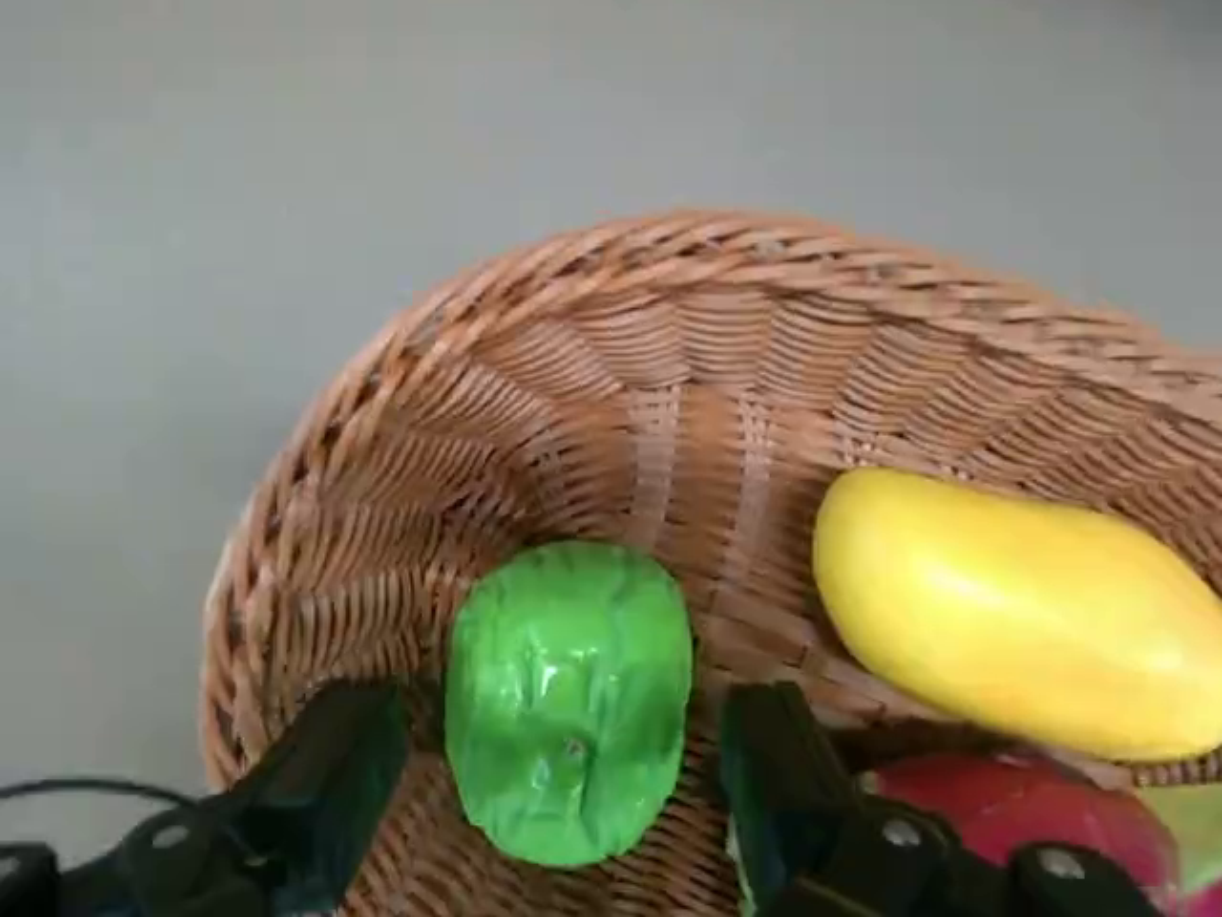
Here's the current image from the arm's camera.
1. What distance separates the green apple @ x=568, y=702 from the pink dragon fruit @ x=1024, y=812?
roughly 11.1 centimetres
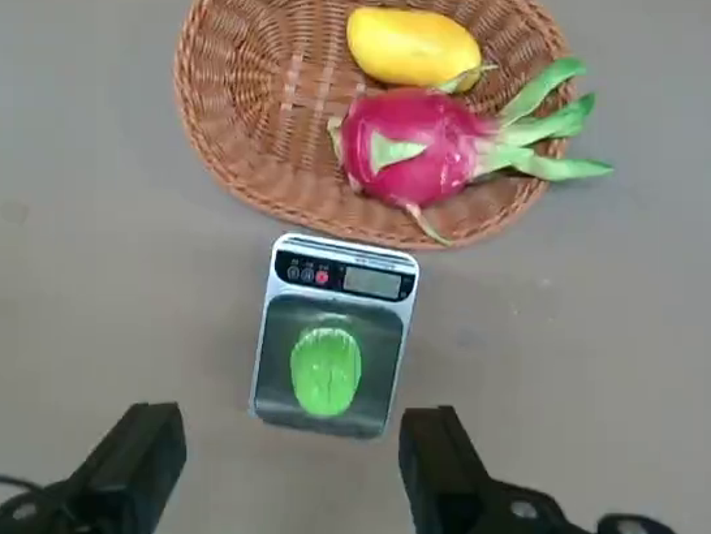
2. What distance separates the pink dragon fruit @ x=418, y=147 from the green apple @ x=326, y=367?
roughly 20.1 centimetres
